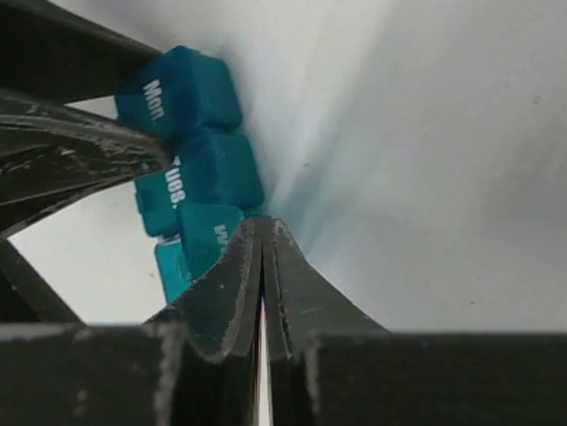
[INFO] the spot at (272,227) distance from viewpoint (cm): 13.3
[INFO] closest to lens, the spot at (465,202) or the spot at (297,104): spot at (465,202)
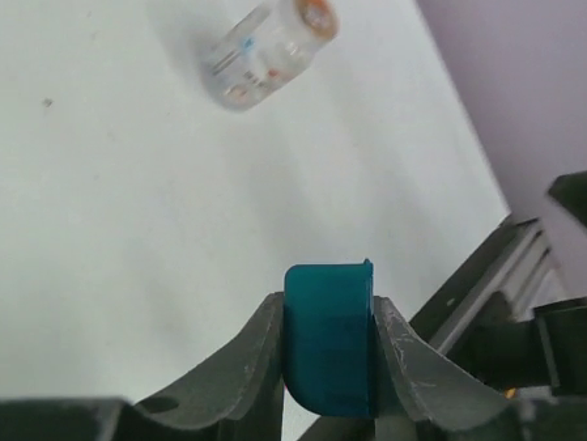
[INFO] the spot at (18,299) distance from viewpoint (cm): 25.0
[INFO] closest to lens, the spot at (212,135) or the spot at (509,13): spot at (212,135)
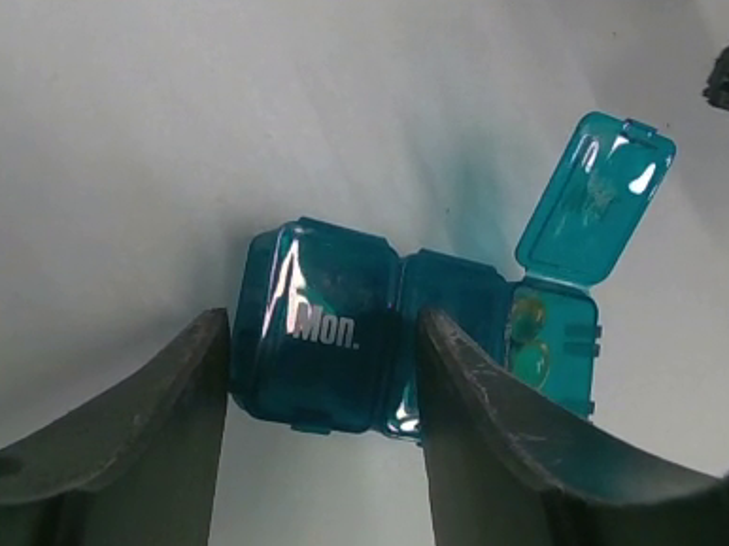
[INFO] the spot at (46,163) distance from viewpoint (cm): 14.3
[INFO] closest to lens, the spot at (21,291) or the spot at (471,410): spot at (471,410)
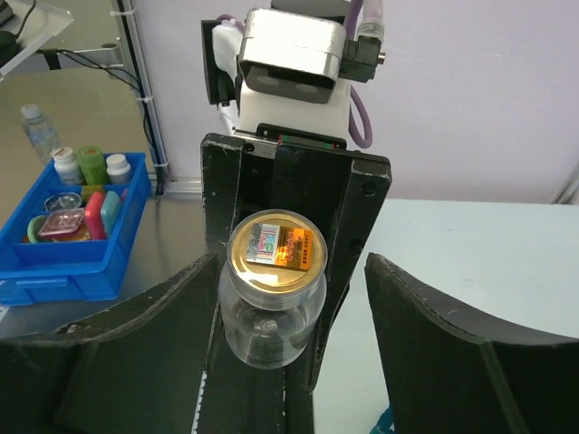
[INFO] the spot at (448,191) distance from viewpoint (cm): 90.2
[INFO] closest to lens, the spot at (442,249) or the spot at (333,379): spot at (333,379)
